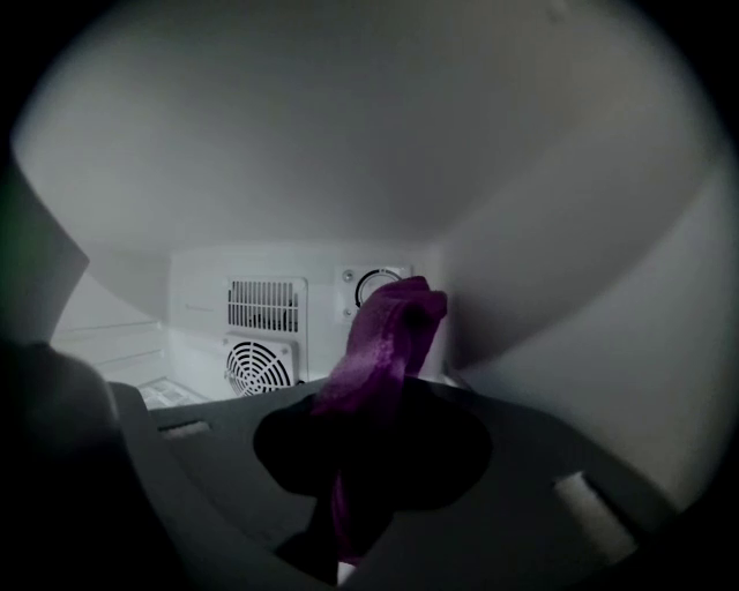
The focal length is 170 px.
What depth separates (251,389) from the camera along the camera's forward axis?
142mm

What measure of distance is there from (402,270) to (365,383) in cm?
9.0

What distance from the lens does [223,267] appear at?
0.496ft

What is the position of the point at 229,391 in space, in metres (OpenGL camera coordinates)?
(-0.164, -0.113, -0.149)

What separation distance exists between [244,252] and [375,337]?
6.12 inches

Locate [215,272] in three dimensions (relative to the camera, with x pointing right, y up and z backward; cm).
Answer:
(-17.2, 2.2, -15.2)

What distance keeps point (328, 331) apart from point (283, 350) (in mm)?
47

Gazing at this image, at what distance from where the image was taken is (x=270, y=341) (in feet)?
0.475

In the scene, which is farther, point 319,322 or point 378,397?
point 319,322

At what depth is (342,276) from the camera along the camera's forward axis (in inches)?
5.63

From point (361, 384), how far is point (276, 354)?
0.329 ft

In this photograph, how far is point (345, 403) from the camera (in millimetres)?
83

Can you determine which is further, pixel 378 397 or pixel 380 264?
pixel 380 264

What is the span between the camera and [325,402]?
0.084 m

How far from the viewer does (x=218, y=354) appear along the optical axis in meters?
0.150

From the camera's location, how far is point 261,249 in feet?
0.485
